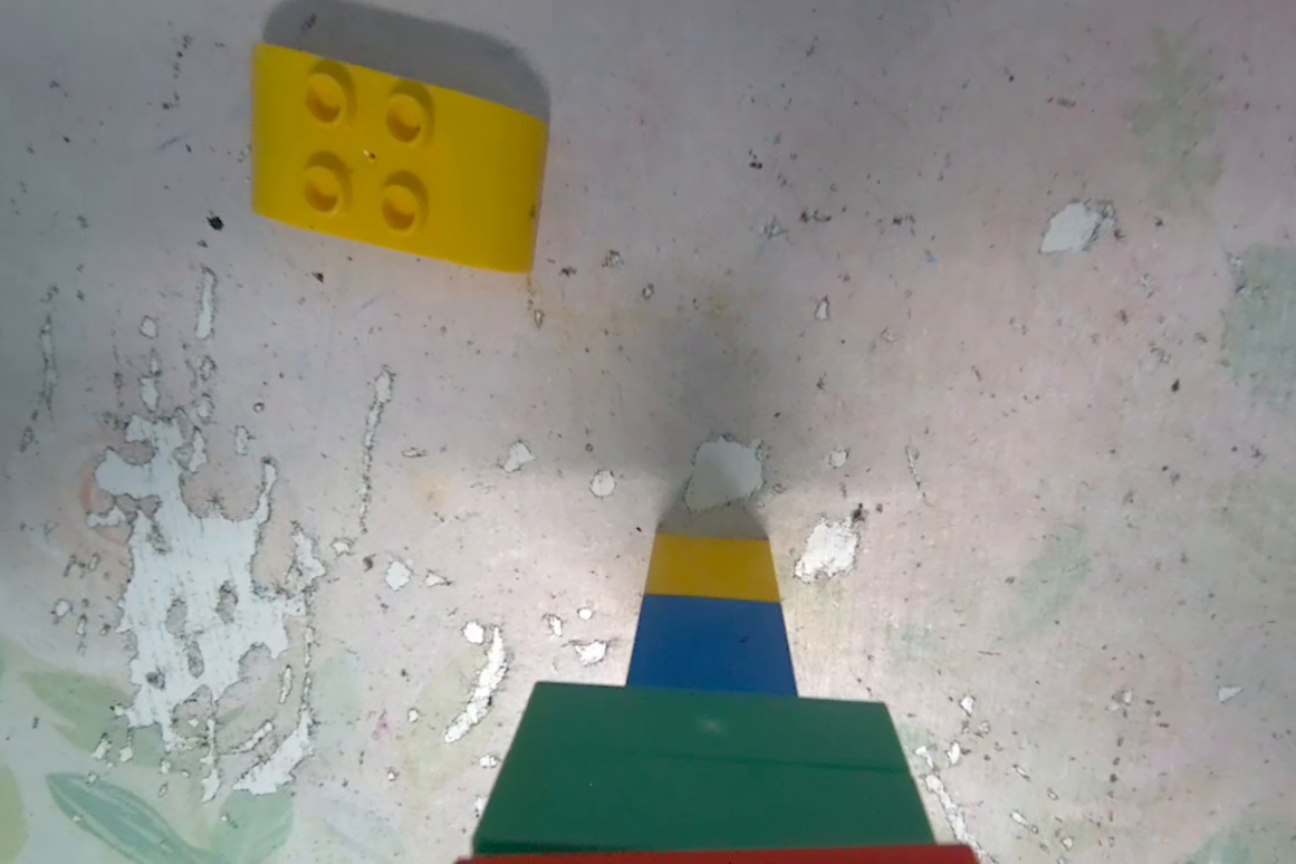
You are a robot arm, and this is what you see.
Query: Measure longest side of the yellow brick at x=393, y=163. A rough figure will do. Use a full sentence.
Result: At its longest, the yellow brick at x=393, y=163 measures roughly 6 centimetres.
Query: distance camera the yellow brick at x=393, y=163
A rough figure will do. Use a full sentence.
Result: The camera depth at the yellow brick at x=393, y=163 is 16 centimetres.
